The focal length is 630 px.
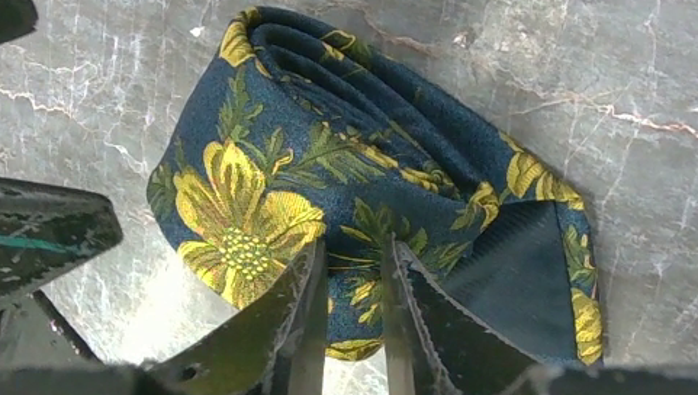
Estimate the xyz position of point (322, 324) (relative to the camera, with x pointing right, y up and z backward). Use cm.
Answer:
(-0.5, -2.5, -12.6)

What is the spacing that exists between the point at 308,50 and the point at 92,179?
15.5cm

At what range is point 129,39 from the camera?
0.257m

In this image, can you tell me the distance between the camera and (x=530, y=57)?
17.6cm

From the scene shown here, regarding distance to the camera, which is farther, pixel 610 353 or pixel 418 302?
pixel 610 353

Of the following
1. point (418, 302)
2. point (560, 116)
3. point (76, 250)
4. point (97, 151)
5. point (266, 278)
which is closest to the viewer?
point (418, 302)

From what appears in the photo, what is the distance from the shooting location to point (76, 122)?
281 mm

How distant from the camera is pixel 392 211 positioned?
143mm

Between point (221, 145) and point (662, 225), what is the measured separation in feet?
0.382

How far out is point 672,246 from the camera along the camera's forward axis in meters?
0.164

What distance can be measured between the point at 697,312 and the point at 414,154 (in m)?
0.086

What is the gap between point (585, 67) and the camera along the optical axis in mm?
169

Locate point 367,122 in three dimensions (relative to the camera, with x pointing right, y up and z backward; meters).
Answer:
(0.005, 0.019, -0.158)

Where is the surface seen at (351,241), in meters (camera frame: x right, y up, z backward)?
(0.001, -0.010, -0.146)

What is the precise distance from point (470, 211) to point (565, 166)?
44 mm

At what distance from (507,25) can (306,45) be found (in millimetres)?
58

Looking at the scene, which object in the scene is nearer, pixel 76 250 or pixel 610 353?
pixel 76 250

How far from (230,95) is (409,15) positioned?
73 millimetres

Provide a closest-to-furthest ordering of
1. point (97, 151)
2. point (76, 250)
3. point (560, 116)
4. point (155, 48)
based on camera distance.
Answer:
point (76, 250) < point (560, 116) < point (155, 48) < point (97, 151)

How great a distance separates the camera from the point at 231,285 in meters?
0.159

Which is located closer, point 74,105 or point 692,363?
point 692,363

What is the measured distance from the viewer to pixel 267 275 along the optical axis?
0.503 ft

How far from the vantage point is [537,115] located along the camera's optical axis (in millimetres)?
177
